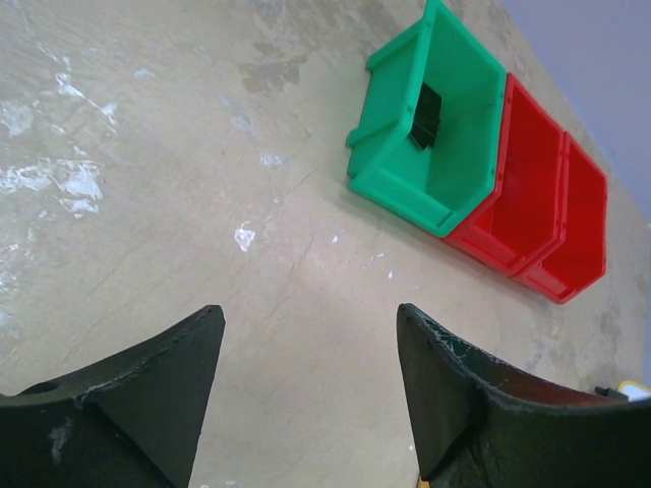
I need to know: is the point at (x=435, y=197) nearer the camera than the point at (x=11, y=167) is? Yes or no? no
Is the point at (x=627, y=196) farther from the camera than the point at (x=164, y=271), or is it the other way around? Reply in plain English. I'd go with the point at (x=627, y=196).
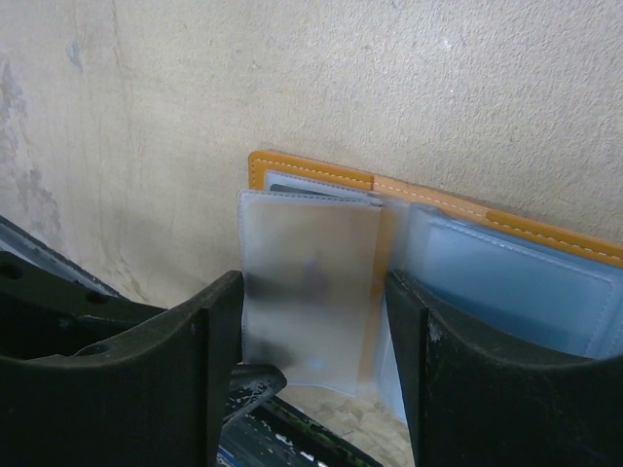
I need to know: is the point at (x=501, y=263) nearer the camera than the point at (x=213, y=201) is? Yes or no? yes
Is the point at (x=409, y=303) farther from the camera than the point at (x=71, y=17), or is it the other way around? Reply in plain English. I'd go with the point at (x=71, y=17).
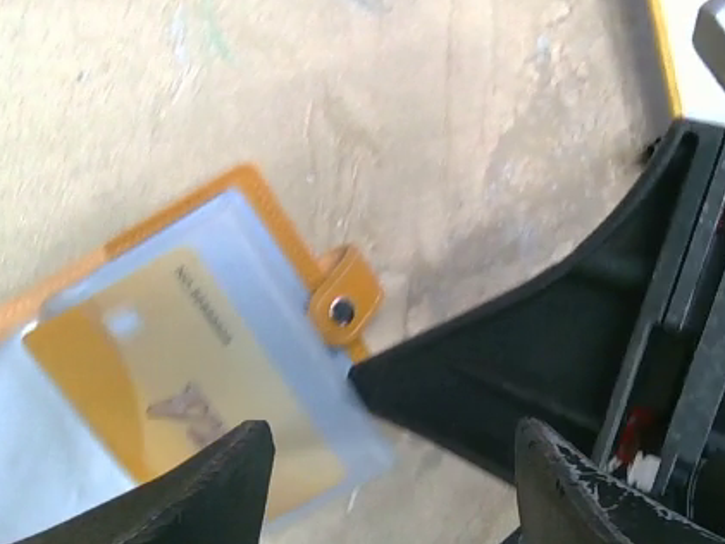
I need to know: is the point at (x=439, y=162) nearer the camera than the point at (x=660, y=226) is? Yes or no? no
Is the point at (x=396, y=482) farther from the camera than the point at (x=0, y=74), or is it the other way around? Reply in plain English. I'd go with the point at (x=396, y=482).
